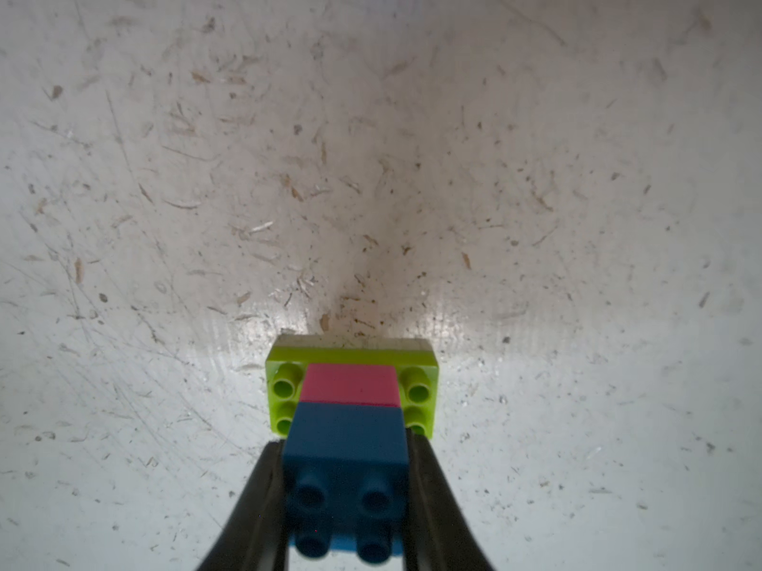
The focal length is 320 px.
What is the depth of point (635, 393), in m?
0.130
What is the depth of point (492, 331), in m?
0.123
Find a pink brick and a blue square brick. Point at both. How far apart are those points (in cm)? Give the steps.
Pink brick: pixel (334, 383), depth ≈ 9.7 cm
Blue square brick: pixel (344, 453), depth ≈ 7.5 cm
Difference in the image plane ≈ 0.9 cm
Depth difference = 9.7 − 7.5 = 2.2 cm
Straight-line distance = √(difference in the image plane² + depth difference²) = √(0.9² + 2.2²) = 2.4 cm
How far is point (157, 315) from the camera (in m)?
0.126
